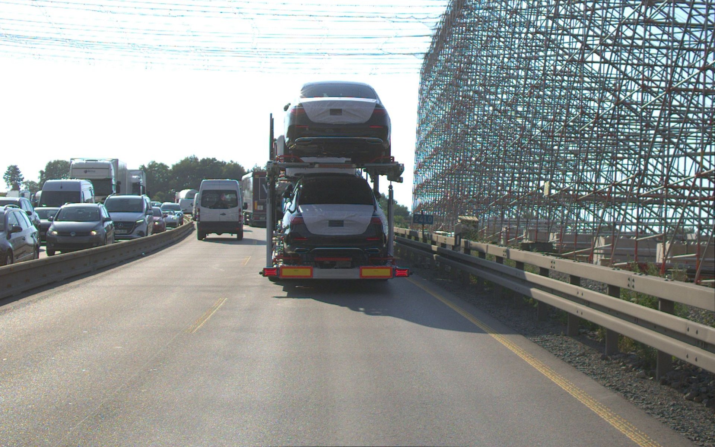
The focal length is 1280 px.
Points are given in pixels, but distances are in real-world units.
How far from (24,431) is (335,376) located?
11.8 ft

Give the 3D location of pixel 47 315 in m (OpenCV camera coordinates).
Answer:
(-4.21, 1.31, 17.49)

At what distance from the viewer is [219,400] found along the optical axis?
10134 mm

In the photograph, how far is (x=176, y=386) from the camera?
10675mm

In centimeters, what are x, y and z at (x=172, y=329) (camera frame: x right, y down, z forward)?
(-223, 134, 1558)

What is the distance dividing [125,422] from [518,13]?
50813 mm

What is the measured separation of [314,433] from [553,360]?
15.8 ft

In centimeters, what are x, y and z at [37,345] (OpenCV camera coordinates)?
(-340, 135, 1362)

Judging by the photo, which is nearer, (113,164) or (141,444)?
(141,444)

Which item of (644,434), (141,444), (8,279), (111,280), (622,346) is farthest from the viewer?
(111,280)

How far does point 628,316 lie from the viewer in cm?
1187

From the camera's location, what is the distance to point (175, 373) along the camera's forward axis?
38.4ft

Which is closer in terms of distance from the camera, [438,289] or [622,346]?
[622,346]

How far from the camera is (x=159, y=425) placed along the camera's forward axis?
8.87 metres

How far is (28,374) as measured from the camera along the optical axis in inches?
451

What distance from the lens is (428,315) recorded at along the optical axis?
708 inches

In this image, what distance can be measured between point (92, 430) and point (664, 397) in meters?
4.56

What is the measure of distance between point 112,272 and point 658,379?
18530 mm

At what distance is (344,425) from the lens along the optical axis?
349 inches

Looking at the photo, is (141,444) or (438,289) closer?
(141,444)

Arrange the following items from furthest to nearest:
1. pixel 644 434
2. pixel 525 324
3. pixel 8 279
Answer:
pixel 8 279, pixel 525 324, pixel 644 434

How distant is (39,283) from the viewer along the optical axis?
73.6ft

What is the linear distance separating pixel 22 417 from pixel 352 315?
30.0 ft
